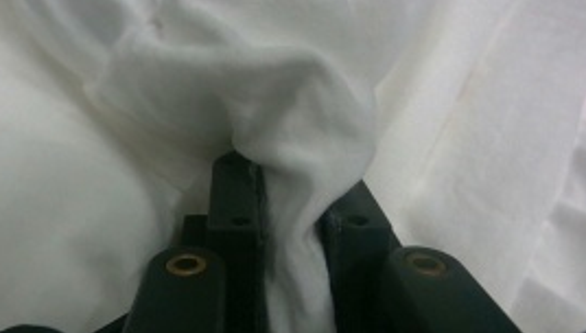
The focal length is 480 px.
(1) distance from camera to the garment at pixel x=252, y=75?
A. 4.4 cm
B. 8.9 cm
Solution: B
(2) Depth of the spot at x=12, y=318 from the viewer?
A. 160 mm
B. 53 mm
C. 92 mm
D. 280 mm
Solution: C
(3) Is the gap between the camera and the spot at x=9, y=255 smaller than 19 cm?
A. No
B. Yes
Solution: B
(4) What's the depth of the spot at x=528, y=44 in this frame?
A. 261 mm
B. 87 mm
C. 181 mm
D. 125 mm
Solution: C
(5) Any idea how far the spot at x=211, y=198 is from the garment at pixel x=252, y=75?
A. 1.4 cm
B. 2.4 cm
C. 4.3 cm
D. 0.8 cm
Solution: B
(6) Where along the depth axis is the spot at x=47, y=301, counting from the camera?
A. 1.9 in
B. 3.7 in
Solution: B
